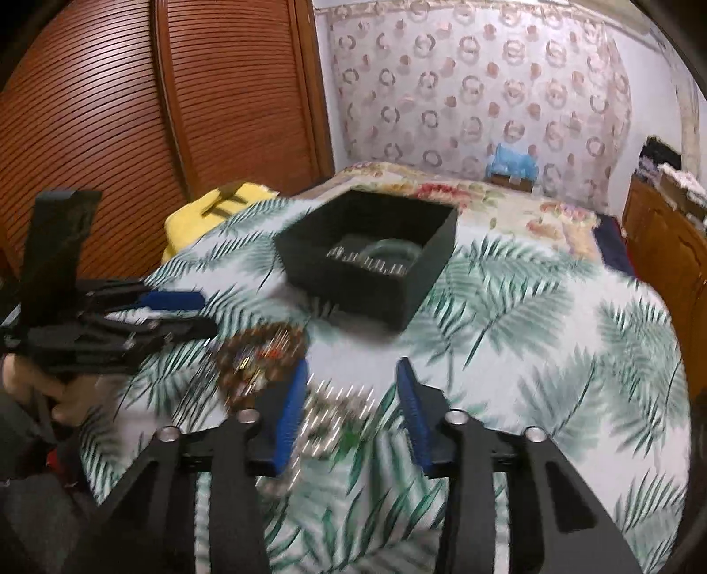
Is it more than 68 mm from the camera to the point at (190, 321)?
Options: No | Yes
Yes
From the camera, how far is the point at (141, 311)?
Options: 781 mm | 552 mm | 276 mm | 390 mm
276 mm
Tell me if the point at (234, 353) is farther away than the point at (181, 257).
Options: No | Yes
No
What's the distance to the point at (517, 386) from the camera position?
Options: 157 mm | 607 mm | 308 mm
157 mm
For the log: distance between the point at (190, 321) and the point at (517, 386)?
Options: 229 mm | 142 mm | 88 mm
229 mm
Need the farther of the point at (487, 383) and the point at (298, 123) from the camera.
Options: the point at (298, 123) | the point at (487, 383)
the point at (298, 123)
